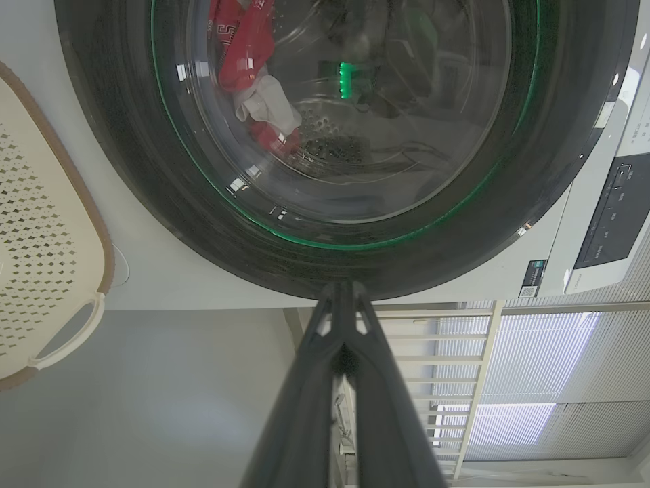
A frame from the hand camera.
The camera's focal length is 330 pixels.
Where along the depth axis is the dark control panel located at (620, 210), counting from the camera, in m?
0.36 meters
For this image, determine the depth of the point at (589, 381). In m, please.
1.88 meters
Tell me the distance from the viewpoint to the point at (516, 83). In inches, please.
11 inches
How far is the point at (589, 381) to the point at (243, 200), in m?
2.48 meters
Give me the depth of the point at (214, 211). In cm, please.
37 centimeters
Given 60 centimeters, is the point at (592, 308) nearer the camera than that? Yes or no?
No
